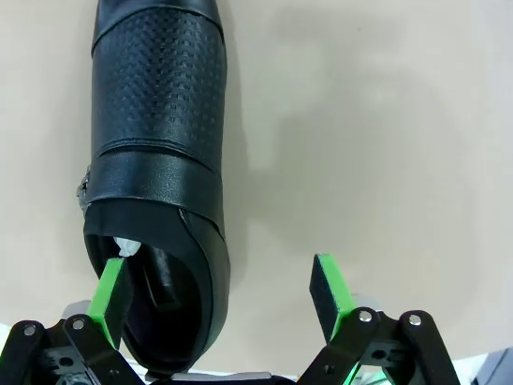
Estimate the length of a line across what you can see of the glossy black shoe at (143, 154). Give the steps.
True size ≈ 6.5 cm
Endpoints: (92, 155), (220, 154)
Size in pixels = √((220 − 92)² + (155 − 154)²) = 128 px
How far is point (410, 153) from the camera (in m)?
0.202
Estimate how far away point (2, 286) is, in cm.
31.9
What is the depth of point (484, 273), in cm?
21.6
